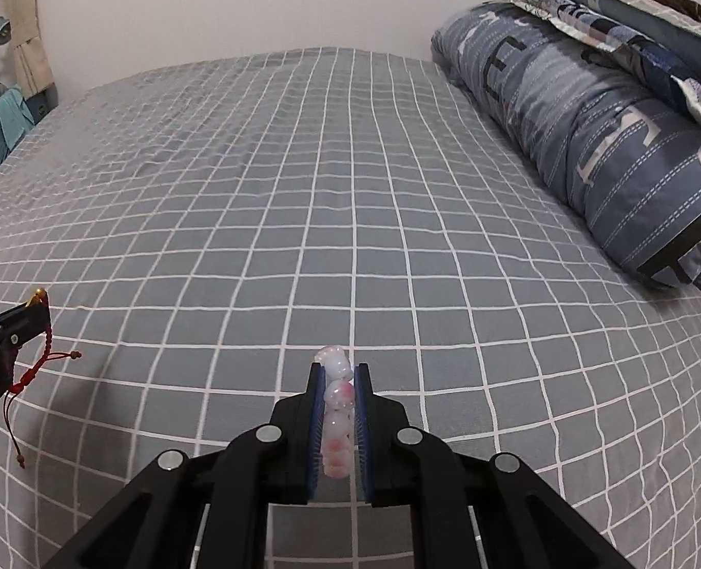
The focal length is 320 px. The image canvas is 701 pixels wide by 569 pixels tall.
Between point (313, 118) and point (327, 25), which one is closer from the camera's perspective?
point (313, 118)

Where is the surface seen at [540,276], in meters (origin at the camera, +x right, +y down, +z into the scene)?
(0.201, -0.010, 0.292)

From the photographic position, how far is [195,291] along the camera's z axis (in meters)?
0.25

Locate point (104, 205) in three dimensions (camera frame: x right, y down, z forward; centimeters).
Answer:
(-35.5, -11.9, 34.6)

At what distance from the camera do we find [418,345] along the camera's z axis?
0.23 metres

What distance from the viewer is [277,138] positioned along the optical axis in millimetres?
483

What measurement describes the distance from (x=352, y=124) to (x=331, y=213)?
284 millimetres

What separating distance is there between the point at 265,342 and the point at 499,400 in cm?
17.8

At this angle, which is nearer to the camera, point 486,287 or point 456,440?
point 456,440

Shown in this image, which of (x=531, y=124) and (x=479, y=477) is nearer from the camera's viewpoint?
(x=479, y=477)

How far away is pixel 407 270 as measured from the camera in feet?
0.94

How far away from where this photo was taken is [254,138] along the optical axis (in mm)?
478

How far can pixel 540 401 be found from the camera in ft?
0.64

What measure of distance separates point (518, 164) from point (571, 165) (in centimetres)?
14.8

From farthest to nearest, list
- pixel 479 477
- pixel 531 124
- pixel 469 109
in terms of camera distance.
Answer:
1. pixel 469 109
2. pixel 531 124
3. pixel 479 477

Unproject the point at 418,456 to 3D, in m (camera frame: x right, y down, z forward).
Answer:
(0.016, 0.039, 0.063)

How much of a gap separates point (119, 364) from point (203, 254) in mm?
136

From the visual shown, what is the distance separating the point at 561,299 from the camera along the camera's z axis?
26.6 cm

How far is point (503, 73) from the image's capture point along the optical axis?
454 millimetres

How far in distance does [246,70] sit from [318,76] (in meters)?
0.22

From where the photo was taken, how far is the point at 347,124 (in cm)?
52.8

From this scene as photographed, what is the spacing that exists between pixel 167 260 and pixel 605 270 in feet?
1.71

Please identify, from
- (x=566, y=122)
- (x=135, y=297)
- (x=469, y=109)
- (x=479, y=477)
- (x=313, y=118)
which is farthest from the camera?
(x=469, y=109)
